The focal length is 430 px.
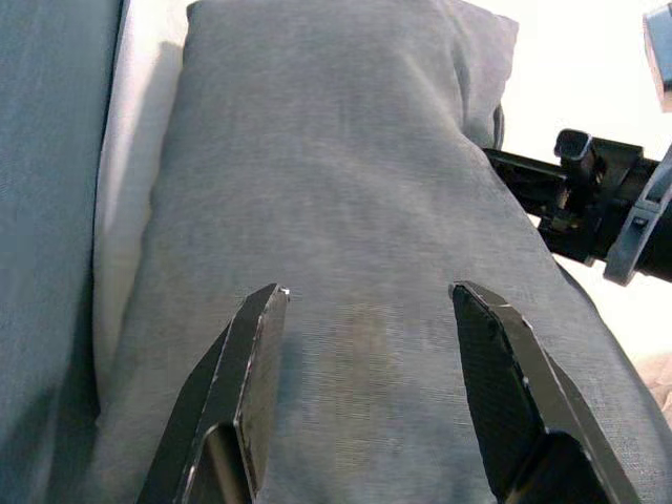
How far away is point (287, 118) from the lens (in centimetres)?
20.6

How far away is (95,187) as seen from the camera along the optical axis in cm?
29.8

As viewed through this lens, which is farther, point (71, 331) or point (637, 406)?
point (71, 331)

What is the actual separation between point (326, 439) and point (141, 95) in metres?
0.32

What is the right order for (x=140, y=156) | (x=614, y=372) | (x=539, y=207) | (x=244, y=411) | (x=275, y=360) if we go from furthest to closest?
(x=140, y=156) → (x=539, y=207) → (x=614, y=372) → (x=275, y=360) → (x=244, y=411)

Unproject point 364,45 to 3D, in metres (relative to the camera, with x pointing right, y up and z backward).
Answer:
(0.014, 0.110, -0.227)

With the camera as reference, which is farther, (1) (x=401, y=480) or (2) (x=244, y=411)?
(1) (x=401, y=480)

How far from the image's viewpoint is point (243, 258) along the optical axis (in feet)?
0.55

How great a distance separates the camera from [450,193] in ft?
0.64

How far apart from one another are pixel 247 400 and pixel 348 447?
0.246 ft

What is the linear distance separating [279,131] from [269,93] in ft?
0.09

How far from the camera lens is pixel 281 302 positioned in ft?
0.35

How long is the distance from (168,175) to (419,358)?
0.520 ft

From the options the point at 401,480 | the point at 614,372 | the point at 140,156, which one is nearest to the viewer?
the point at 401,480

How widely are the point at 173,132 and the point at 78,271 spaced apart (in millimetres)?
101

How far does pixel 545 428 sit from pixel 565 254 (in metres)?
0.19

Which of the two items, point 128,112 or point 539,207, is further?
point 128,112

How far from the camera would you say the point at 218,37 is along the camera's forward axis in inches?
10.17

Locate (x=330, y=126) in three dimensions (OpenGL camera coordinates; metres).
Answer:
(-0.004, 0.060, -0.204)

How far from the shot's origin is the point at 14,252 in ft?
0.57

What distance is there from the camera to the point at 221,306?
0.15 metres

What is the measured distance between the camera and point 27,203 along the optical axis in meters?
0.19

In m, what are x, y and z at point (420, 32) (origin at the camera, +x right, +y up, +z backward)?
(0.048, 0.127, -0.247)
